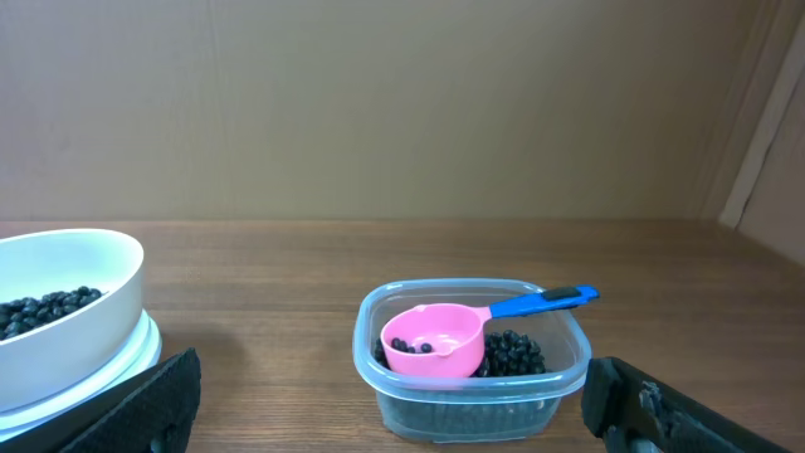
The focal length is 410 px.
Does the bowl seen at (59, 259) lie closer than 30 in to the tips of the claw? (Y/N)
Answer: Y
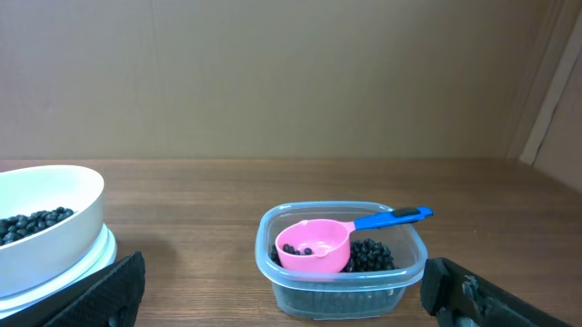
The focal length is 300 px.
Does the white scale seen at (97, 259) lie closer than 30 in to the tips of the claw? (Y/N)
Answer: Y
